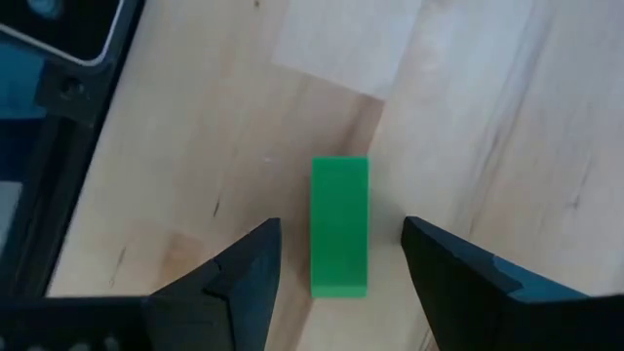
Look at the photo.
1. how should u move the fingers to reach the green eraser at [340, 226] (side, height, depth)
[m]
0.003 m to the left, then 0.005 m up, then 0.006 m back.
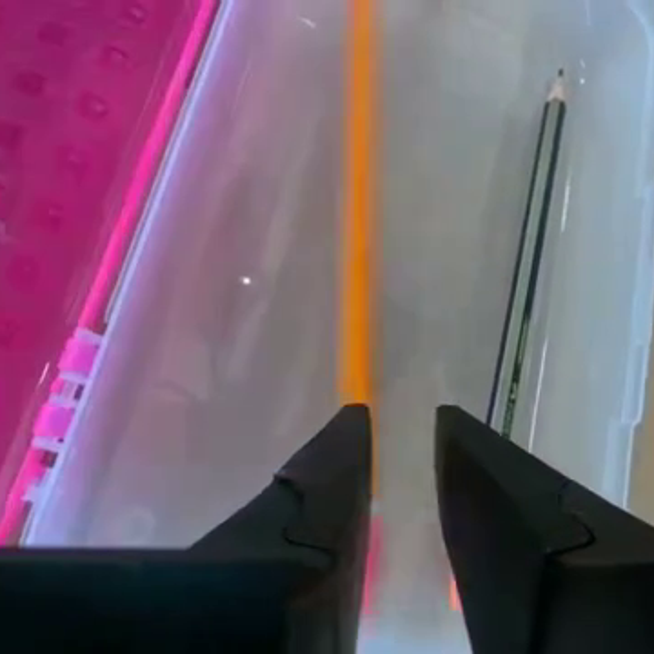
2. how should u move the fingers to reach the orange pencil at [358, 218] (side, height, depth)
(a) 0.011 m to the left, then 0.026 m down, then 0.088 m forward
(b) 0.011 m to the left, then 0.026 m up, then 0.088 m forward
b
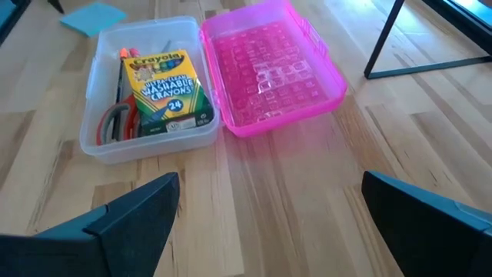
3. how should u move the fingers to reach the crayon box at [163, 89] (side, height, depth)
(a) 0.101 m to the left, then 0.013 m up, then 0.166 m forward
(b) 0.101 m to the right, then 0.013 m up, then 0.166 m forward
a
